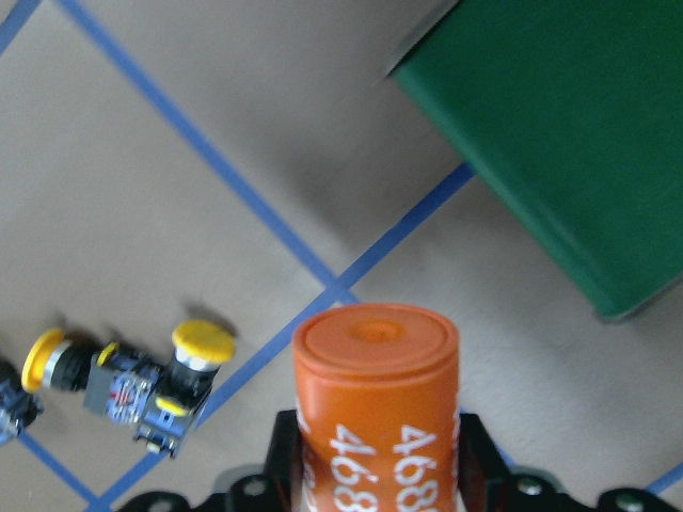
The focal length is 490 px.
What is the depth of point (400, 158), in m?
0.281
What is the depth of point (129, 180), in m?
0.295
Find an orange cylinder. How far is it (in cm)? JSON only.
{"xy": [376, 365], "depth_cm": 12.0}
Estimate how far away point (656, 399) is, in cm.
30.4
